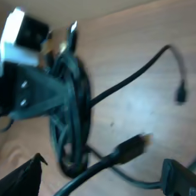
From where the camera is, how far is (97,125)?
54.1cm

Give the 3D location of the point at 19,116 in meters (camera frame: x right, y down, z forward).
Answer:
(-0.091, 0.021, 0.227)

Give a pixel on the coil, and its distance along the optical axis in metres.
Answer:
[72,104], 0.151 metres

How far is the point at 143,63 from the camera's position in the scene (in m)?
0.505

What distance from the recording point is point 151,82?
46.7 centimetres

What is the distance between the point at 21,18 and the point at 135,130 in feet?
1.086

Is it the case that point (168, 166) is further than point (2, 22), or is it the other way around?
point (2, 22)

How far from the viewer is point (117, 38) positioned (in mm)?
614

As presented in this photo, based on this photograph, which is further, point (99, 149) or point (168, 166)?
point (99, 149)

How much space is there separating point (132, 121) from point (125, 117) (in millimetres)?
25

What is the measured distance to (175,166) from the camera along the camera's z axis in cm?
8.3

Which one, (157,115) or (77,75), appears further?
(157,115)

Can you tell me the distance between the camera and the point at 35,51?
0.255 m

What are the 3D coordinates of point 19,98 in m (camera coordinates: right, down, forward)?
(-0.091, 0.000, 0.227)

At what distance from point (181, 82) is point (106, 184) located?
0.292 meters

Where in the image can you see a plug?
(133,144)

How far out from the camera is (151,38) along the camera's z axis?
514 mm

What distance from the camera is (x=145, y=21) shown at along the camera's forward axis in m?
0.554

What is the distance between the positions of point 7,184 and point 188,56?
1.452 feet
